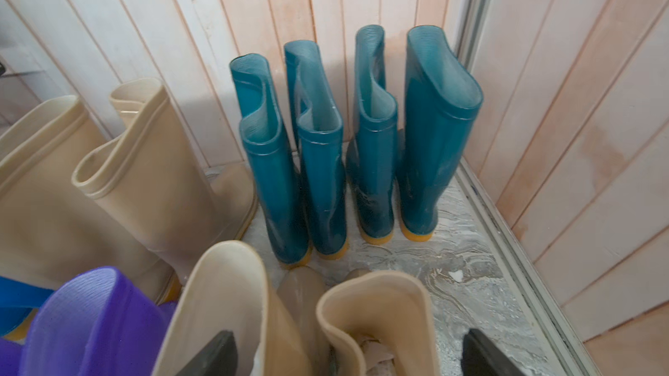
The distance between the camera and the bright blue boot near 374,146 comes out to 28.3 cm.
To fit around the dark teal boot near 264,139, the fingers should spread 4.0 cm.
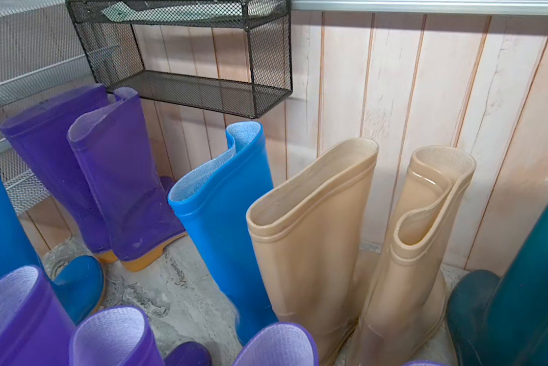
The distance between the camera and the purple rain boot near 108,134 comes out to 48.7 cm.
